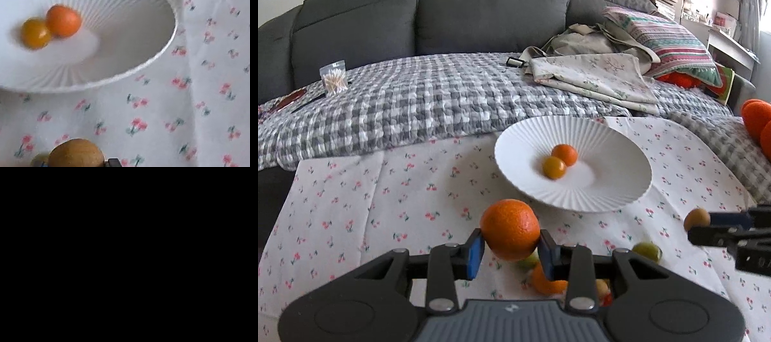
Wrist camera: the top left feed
Query: Wider than 40 mm? I mean the yellow-orange fruit at 35,33.
Result: Nope
